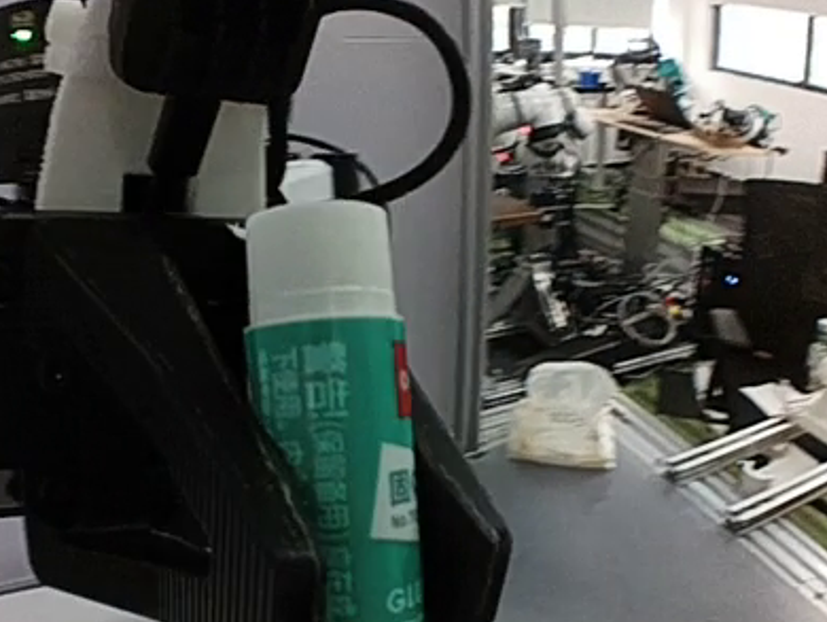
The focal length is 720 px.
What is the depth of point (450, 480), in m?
0.087
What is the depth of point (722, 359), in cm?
181.3
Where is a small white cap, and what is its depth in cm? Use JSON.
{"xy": [319, 255], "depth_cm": 8.1}
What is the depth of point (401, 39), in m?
0.714
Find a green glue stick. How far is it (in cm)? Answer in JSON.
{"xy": [327, 334], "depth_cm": 8.0}
